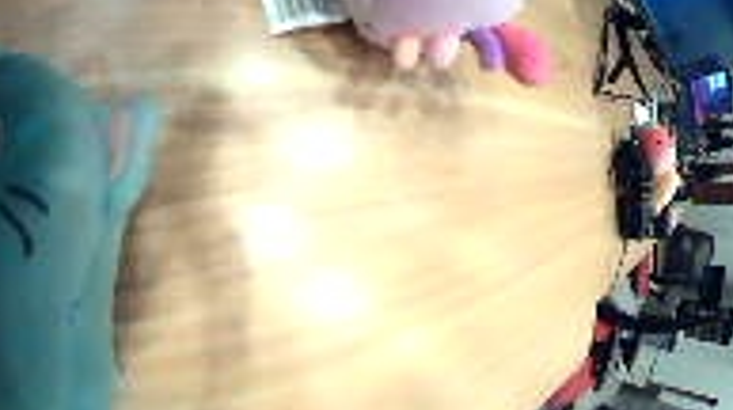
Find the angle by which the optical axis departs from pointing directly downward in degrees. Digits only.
26
